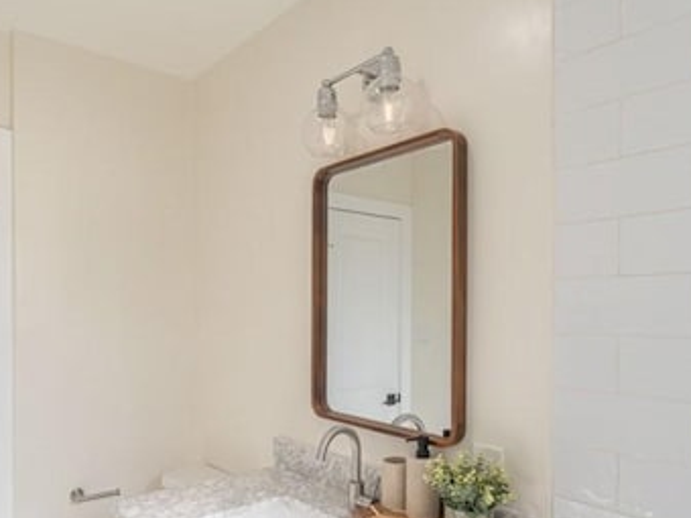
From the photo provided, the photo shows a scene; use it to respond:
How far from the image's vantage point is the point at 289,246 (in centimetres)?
180

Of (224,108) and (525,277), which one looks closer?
(525,277)

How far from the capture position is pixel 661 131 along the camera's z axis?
983 millimetres

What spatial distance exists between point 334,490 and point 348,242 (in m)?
0.71

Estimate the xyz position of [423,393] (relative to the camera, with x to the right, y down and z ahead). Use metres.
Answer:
(0.19, 0.33, 1.30)

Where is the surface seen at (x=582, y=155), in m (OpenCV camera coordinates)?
(0.45, -0.19, 1.08)

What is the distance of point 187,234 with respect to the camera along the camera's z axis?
2.35 meters

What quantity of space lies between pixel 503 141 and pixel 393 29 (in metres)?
0.49

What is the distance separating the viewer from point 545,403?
3.58 feet

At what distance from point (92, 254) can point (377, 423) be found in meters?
1.36

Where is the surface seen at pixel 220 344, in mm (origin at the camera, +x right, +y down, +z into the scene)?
(-505, 352, 2139)

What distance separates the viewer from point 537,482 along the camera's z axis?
1083 mm

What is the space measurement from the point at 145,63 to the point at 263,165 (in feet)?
2.53

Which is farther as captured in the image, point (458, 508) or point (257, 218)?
point (257, 218)

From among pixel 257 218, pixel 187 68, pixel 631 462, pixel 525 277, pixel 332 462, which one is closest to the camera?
pixel 631 462

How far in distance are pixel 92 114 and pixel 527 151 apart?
171 centimetres

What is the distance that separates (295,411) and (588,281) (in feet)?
3.34

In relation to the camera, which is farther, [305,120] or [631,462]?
[305,120]

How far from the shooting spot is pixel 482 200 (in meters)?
1.24

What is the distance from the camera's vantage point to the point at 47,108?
6.72 feet

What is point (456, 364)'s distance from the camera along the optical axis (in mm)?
1221

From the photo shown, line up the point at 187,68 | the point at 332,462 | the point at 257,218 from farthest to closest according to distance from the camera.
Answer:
1. the point at 187,68
2. the point at 257,218
3. the point at 332,462

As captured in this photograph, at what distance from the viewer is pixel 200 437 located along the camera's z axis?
7.32ft
